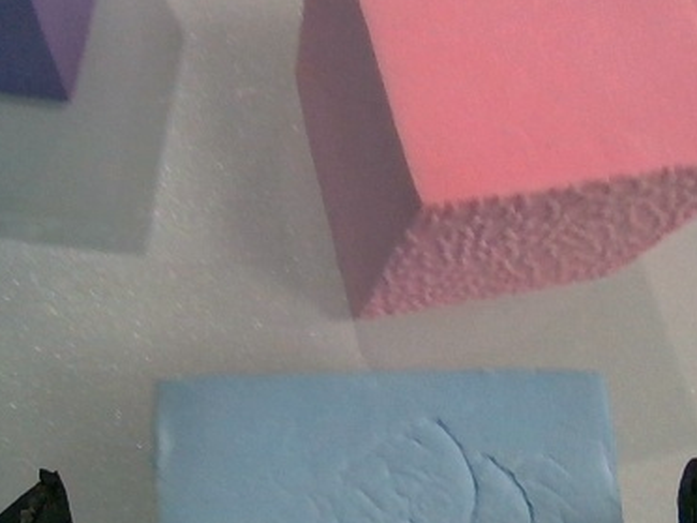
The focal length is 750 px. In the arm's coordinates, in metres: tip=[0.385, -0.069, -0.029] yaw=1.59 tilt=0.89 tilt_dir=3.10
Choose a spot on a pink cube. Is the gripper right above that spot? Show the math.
Pink cube: at (531, 57)
Going straight down, the gripper lands at: (351, 468)
Error right in the image ~ 0.026 m
Error up in the image ~ 0.060 m
Image right, in the arm's axes = (cos(yaw), sin(yaw)) = (cos(1.59), sin(1.59)) = (-0.019, 1.000)
Image up, in the arm's axes = (-sin(yaw), cos(yaw)) = (-1.000, -0.019)
Move = error right * image right + error up * image up = 0.026 * (-0.019, 1.000) + 0.060 * (-1.000, -0.019) = (-0.060, 0.025) m
Goal = tip + move = (0.385, -0.069) + (-0.060, 0.025) = (0.325, -0.044) m
Distance to move = sqrt((-0.060)**2 + 0.025**2) = 0.065 m
Lined up (within 0.02 m)? 0.065 >= 0.02, so no
